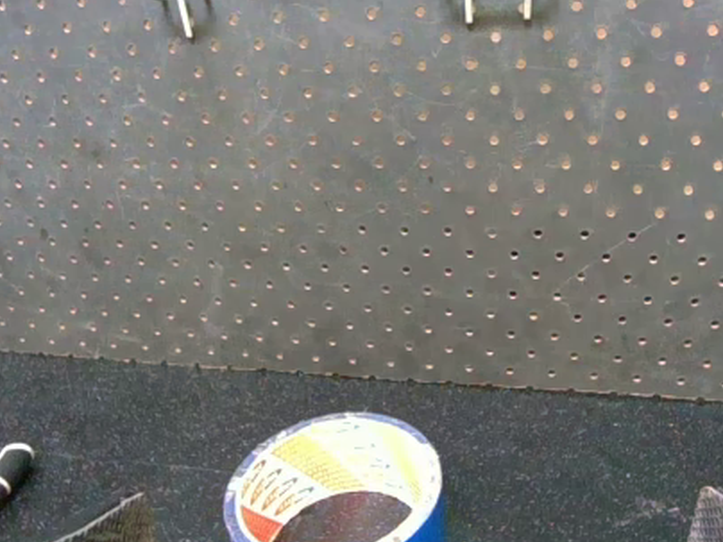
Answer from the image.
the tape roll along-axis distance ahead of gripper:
14.8 cm
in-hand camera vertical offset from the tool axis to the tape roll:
15.2 cm down
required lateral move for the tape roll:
Left
